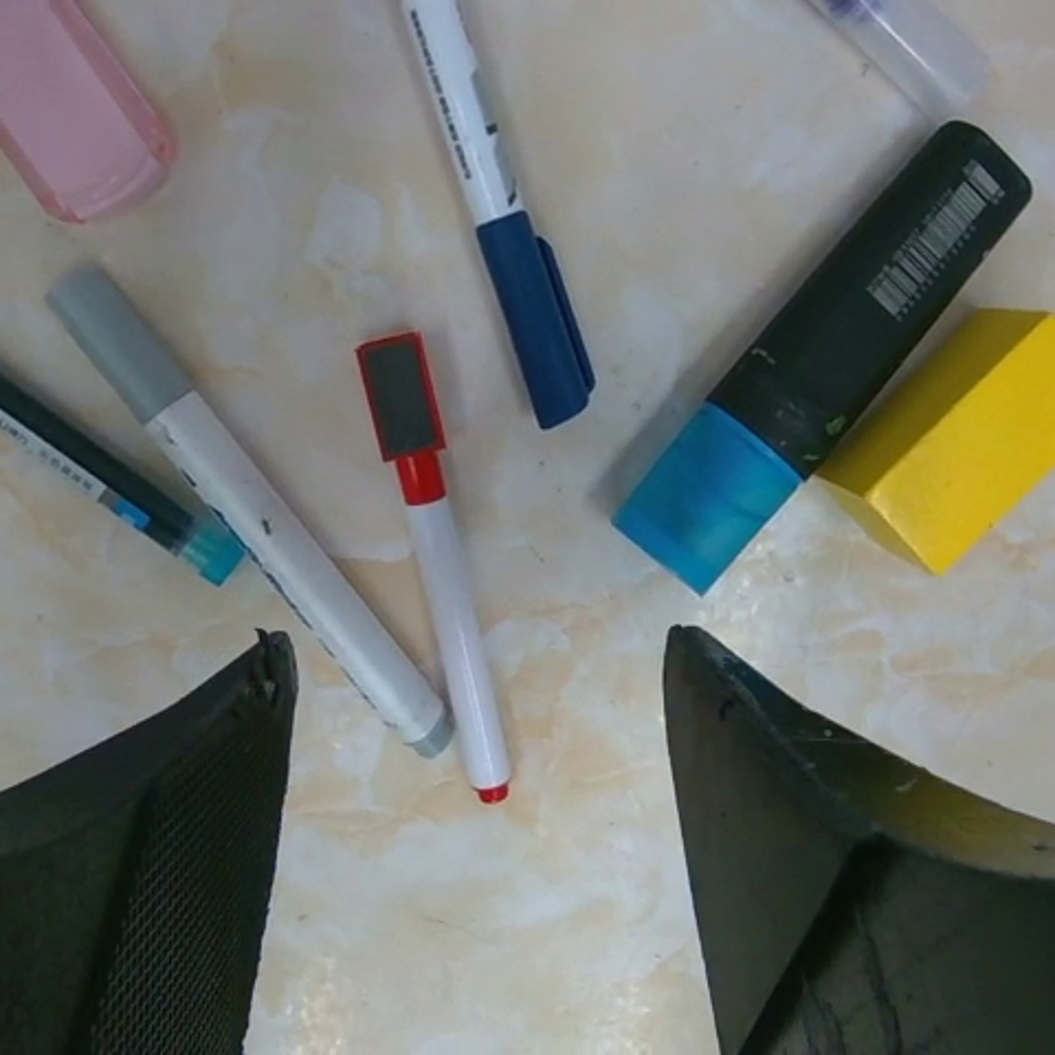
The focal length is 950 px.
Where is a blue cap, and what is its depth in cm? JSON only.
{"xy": [713, 493], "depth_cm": 19.2}
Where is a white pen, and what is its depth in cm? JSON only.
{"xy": [110, 330], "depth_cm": 18.1}
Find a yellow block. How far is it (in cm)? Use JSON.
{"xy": [959, 445], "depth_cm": 18.4}
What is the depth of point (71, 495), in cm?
19.6
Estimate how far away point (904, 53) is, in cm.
18.3
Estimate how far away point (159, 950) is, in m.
0.082
